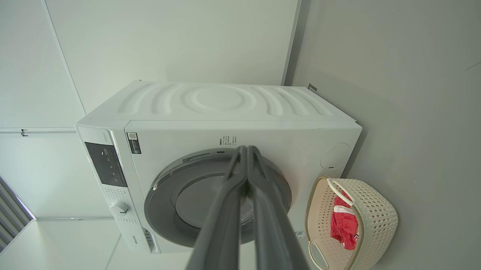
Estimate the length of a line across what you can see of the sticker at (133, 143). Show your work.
Real size: about 5.9 cm
Edge pixels: (131, 132), (136, 153)
Apparent size = sqrt((136 - 131)^2 + (153 - 132)^2) = 22 px
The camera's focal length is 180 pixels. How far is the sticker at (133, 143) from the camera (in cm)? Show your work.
Depth = focal length * real size / apparent size = 180 * 5.9 / 22 = 48.3 cm
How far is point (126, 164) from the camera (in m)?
0.508
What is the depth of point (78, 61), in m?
0.971
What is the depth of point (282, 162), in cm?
54.1
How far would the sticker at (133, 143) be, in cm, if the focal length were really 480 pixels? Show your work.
Depth = focal length * real size / apparent size = 480 * 5.9 / 22 = 128.7 cm
